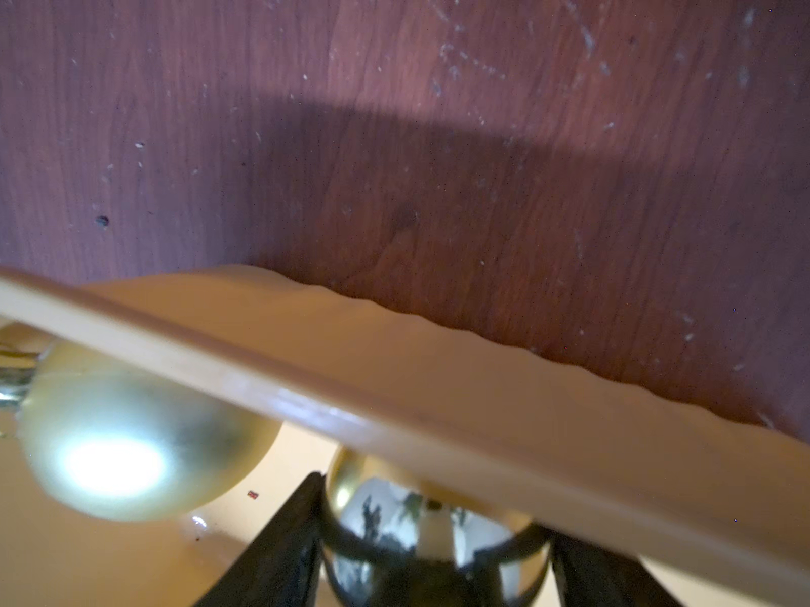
Measured from the fingertips in the gripper frame, the gold ball located at (125,437) lies 6.5 cm to the left, 3.2 cm up and 1.2 cm back.
